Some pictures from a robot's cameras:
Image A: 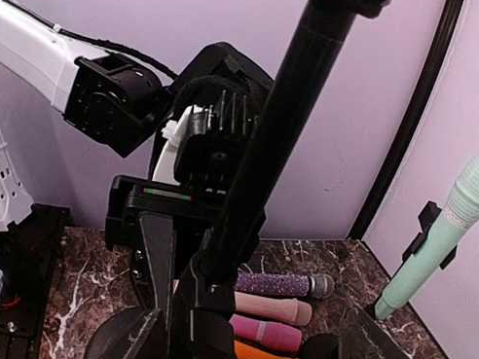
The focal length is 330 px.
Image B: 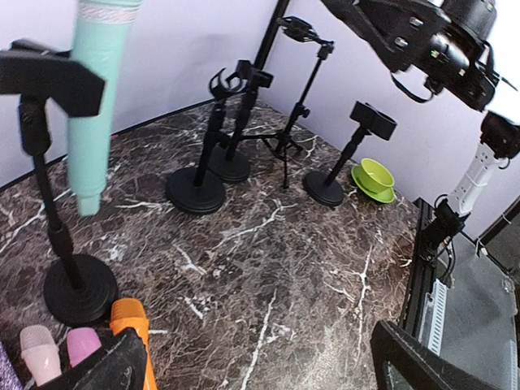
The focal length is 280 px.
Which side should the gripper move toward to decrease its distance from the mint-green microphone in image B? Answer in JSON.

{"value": "left"}

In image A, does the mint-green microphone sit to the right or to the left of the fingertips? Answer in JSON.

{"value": "right"}

